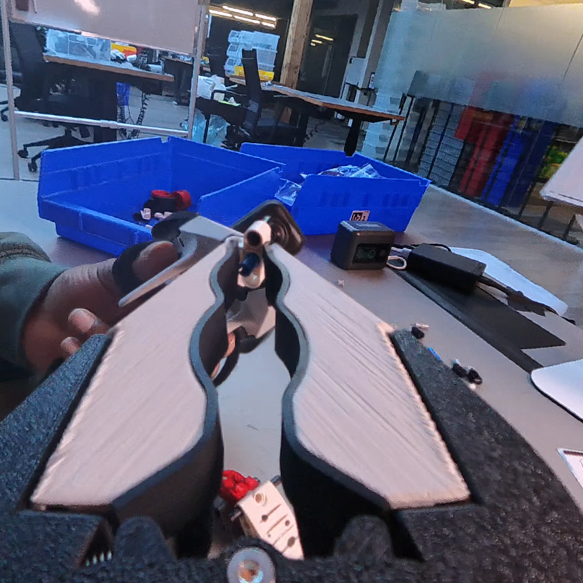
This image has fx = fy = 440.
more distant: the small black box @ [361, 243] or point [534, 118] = point [534, 118]
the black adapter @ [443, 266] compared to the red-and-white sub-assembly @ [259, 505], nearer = red-and-white sub-assembly
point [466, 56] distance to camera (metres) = 4.96
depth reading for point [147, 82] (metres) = 2.82
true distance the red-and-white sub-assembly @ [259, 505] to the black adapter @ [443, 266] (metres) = 0.50
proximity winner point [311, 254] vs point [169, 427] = point [169, 427]
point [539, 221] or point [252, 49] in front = point [252, 49]
